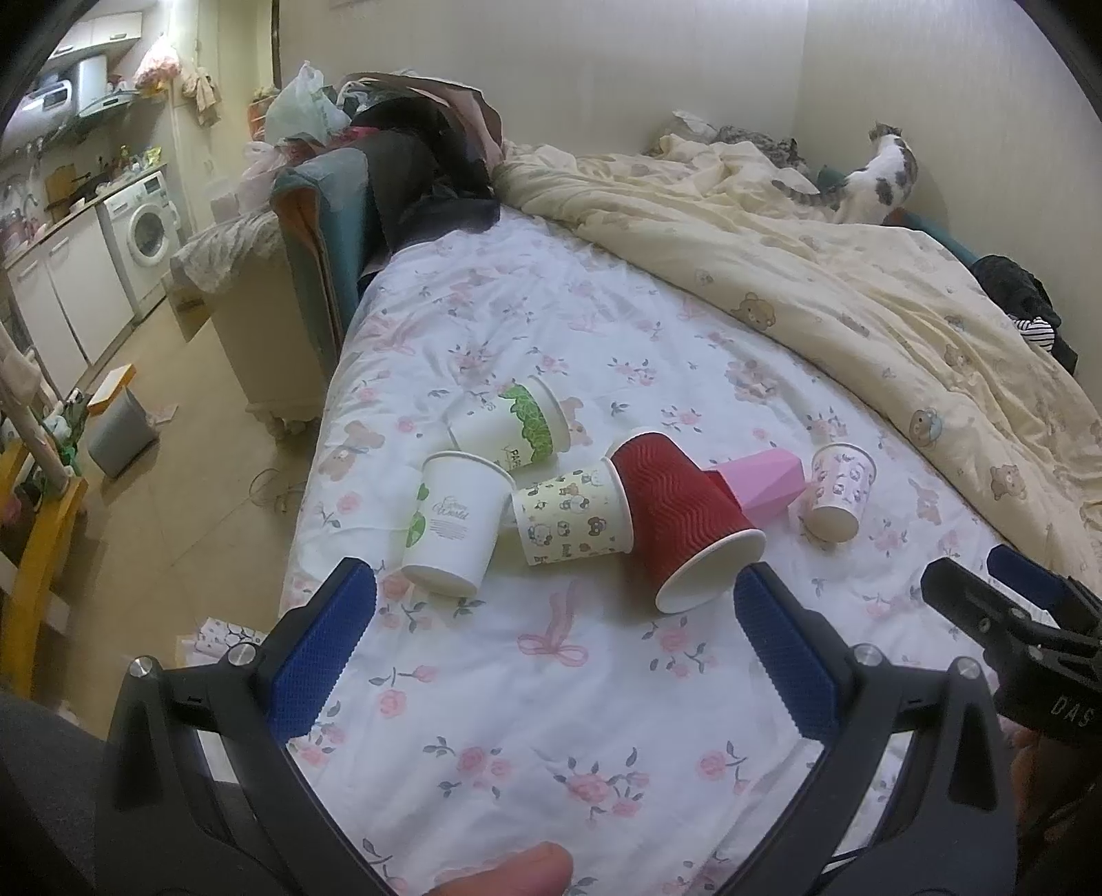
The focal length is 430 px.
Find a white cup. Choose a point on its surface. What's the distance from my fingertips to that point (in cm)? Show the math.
Where the fingertips would meet: at (552, 552), depth: about 13.1 cm
White cup: at (465, 493), depth: about 26.4 cm
Forward = object depth - fingertip depth = 26.4 - 13.1 = 13.3 cm
Right of the fingertips: about -5.6 cm
Down from the fingertips: about -0.2 cm
Total distance = sqrt(forward^2 + right^2 + down^2) = sqrt(13.3^2 + (-5.6)^2 + (-0.2)^2) = 14.4 cm
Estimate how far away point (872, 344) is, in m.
0.441
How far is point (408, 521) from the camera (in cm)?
30.1
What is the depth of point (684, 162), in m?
1.070
